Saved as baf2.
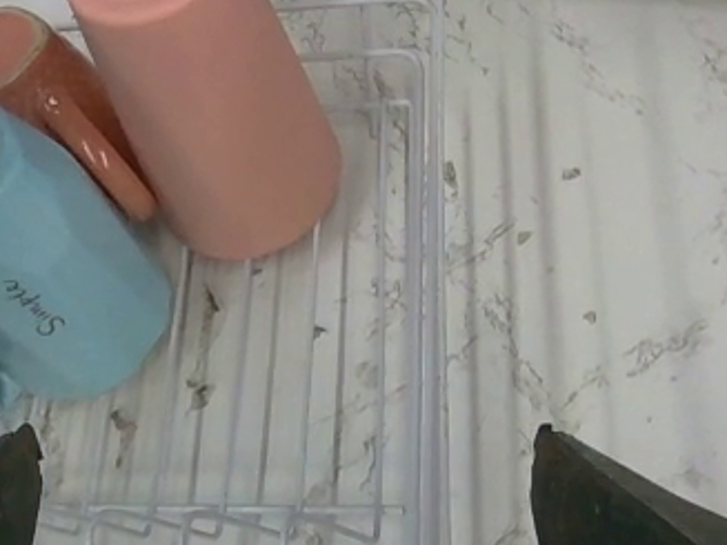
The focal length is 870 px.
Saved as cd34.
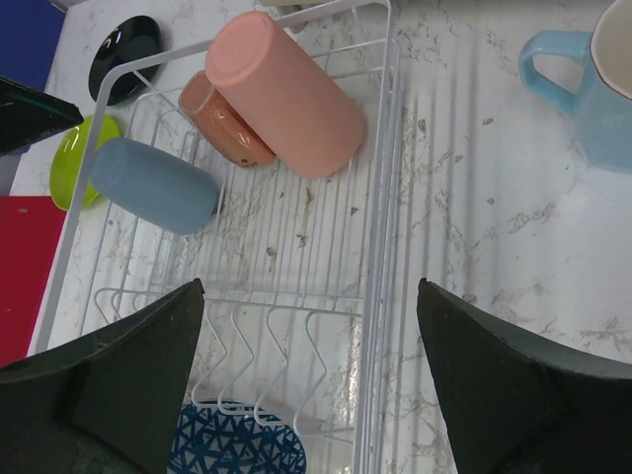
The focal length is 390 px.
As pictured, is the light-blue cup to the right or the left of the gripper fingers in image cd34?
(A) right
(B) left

A

